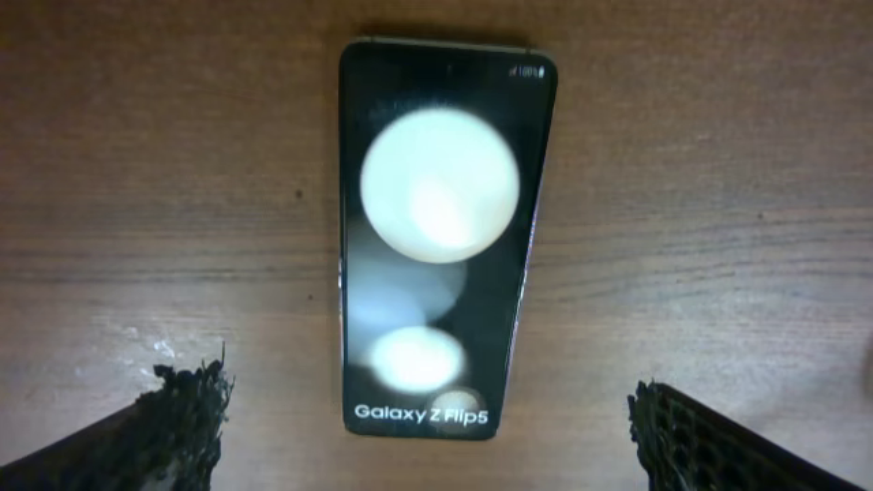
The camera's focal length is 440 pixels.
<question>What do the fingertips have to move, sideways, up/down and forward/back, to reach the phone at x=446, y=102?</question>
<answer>Right by 0.1 inches / up by 2.0 inches / forward by 3.2 inches.</answer>
